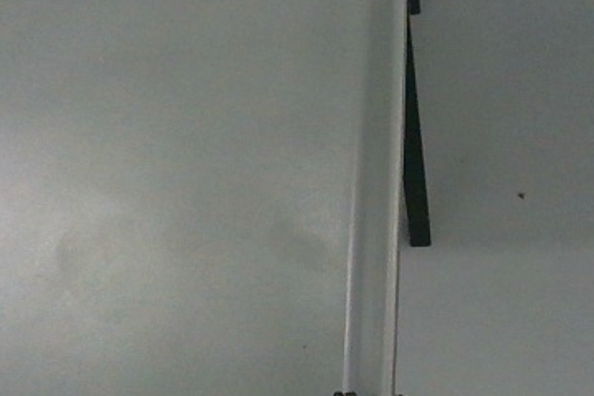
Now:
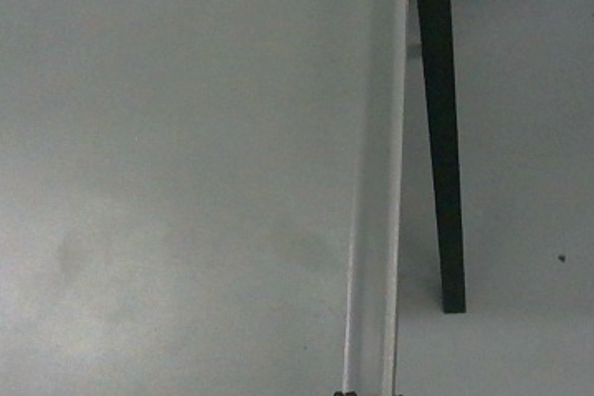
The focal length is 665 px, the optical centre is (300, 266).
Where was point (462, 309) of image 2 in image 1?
[427, 242]
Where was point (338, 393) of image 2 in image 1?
on the gripper
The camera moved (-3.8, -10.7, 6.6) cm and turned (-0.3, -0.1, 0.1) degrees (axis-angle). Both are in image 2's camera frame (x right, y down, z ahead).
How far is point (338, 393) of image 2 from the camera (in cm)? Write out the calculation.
Match in image 1: it moves with the camera, so can't triangulate
Depth: about 9.3 cm
